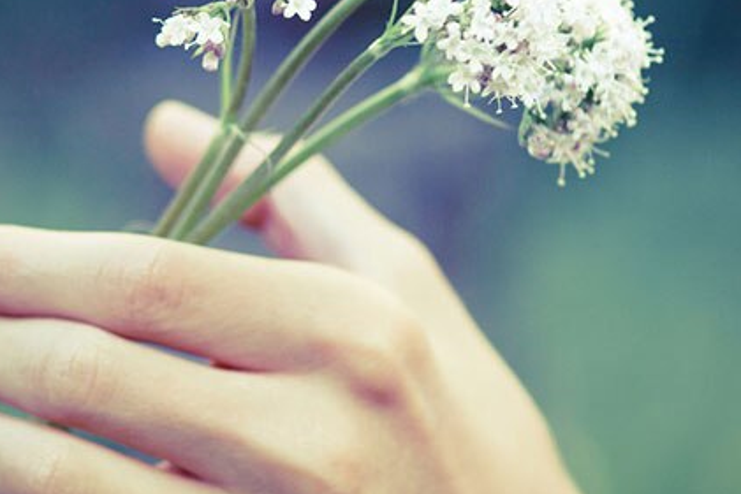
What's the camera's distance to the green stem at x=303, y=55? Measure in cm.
~27.2 centimetres.
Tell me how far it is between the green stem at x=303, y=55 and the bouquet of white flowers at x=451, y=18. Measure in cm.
~3.0 centimetres.
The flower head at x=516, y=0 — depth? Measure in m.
~0.252 metres.
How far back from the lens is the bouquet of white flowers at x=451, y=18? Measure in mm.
~257 millimetres.
